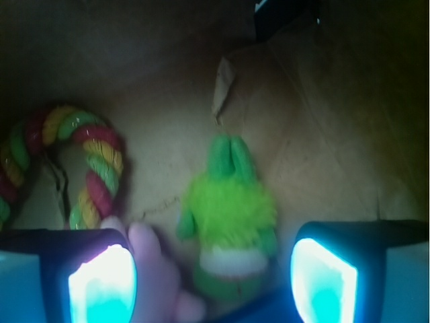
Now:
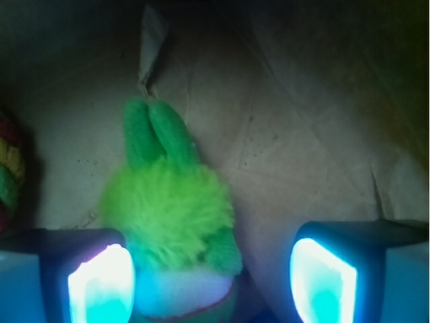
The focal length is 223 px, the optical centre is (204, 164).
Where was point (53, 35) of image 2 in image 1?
[143, 65]
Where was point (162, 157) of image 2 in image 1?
[229, 174]
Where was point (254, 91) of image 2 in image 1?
[293, 121]
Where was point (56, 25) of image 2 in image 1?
[146, 58]
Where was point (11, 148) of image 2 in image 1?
[116, 152]
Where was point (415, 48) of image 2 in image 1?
[419, 114]
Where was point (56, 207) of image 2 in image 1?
[141, 195]
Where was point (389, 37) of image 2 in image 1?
[402, 101]
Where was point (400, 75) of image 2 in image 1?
[406, 129]
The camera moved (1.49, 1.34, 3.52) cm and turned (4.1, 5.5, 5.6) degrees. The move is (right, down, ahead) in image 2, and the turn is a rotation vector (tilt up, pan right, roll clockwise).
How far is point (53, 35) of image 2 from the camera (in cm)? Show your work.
Same point in image 1: (143, 65)
Lens distortion: too large to triangulate
Depth by eye ≈ 9.3 cm
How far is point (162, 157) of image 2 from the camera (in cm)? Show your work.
Same point in image 1: (229, 174)
Lens distortion: small
Without the rotation = (229, 174) rotated by (-4.1, -5.5, -5.6) degrees = (209, 188)
Disparity in x = 209 − 162 = 47 px
Pixels from centre = 209 − 204 = 5 px
Depth = (focal length × move right − pixels from centre × move ahead) ÷ disparity = (223 × 1.49 − 5 × 3.52) ÷ 47 = (332.27 − 17.6) ÷ 47 = 314.67 ÷ 47 = 6.7 cm
